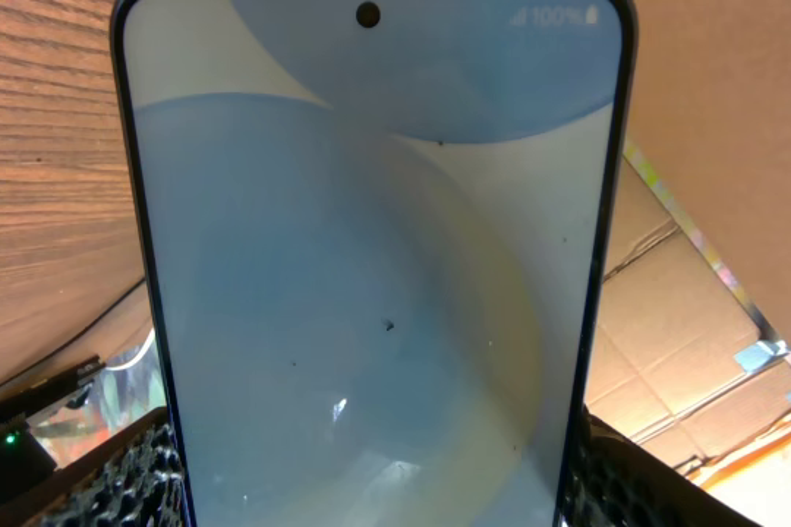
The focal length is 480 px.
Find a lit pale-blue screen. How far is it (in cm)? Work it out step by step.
Pixel: (374, 278)
Edge pixels: (145, 263), (604, 263)
Size in the image = 604 - 145 = 459 px
Physical size ≈ 7.2 cm
Distance = focal length · physical size / size in the image = 480 · 7.2 / 459 = 7.5 cm
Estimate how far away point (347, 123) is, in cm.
7.0
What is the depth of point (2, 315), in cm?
31.6
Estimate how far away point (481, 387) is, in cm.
8.1
